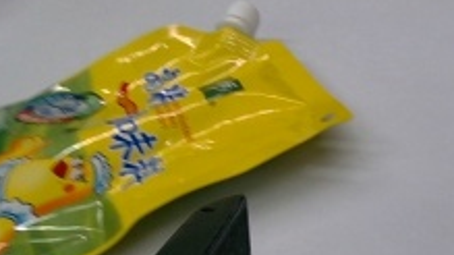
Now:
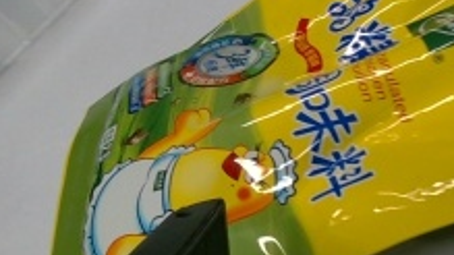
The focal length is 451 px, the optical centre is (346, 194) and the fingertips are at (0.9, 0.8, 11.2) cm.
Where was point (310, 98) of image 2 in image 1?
[123, 126]
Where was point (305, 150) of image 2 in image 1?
[118, 158]
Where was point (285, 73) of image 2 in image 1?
[107, 115]
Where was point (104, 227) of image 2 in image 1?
out of view
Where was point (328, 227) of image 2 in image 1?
[131, 203]
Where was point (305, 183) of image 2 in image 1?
[117, 179]
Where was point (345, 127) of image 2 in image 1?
[148, 144]
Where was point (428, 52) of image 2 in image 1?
[205, 100]
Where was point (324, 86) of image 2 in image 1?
[134, 119]
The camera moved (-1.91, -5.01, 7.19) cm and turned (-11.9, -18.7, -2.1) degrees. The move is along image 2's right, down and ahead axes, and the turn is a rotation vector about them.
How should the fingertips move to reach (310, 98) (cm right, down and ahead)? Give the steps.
In image 1: (123, 126)
Lens distortion: small
With the camera's turn undone = (123, 126) rotated by (11.9, 18.7, 2.1) degrees = (283, 32)
Disparity in y = 32 - 98 = -66 px
Pixels from centre = 32 - 194 = -162 px
Depth = (focal length * move down - pixels from centre * move ahead) / disparity = (451 * (-5.01) - (-162) * 7.19) / (-66) = (-2259.51 - (-1164.78)) / (-66) = -1094.73 / (-66) = 16.6 cm
Right of the camera = (x - centre x) * depth / focal length = (310 - 346) * 16.6 / 451 = -1.3 cm
Down from the camera = (y - centre y) * depth / focal length = (98 - 194) * 16.6 / 451 = -3.5 cm
From the fingertips = (right, down, depth) - fingertips = (-1.3, -3.5, 16.6) - (0.9, 0.8, 11.2) = (-2.2, -4.3, 5.4) cm
If I closed now, would that point be between the fingertips? no
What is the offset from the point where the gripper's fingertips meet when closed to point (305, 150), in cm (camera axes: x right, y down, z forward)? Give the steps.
In image 1: (118, 158)
Lens distortion: small
With the camera's turn undone = (118, 158) rotated by (11.9, 18.7, 2.1) degrees = (280, 63)
Disparity in y = 63 - 150 = -87 px
Pixels from centre = 63 - 194 = -131 px
Depth = (focal length * move down - pixels from centre * move ahead) / disparity = (451 * (-5.01) - (-131) * 7.19) / (-87) = (-2259.51 - (-941.89)) / (-87) = -1317.62 / (-87) = 15.1 cm
Right of the camera = (x - centre x) * depth / focal length = (305 - 346) * 15.1 / 451 = -1.4 cm
Down from the camera = (y - centre y) * depth / focal length = (150 - 194) * 15.1 / 451 = -1.5 cm
From the fingertips = (right, down, depth) - fingertips = (-1.4, -1.5, 15.1) - (0.9, 0.8, 11.2) = (-2.3, -2.3, 3.9) cm
If I closed now, would that point be between the fingertips? no
